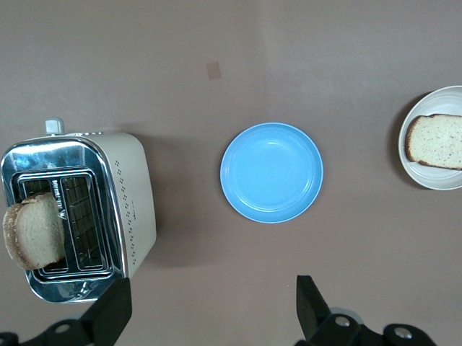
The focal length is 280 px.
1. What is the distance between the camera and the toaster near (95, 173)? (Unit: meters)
about 0.381m
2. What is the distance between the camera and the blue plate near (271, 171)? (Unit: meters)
about 0.558m
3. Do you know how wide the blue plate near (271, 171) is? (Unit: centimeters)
about 20.0cm
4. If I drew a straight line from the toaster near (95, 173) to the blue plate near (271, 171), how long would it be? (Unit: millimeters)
about 318mm
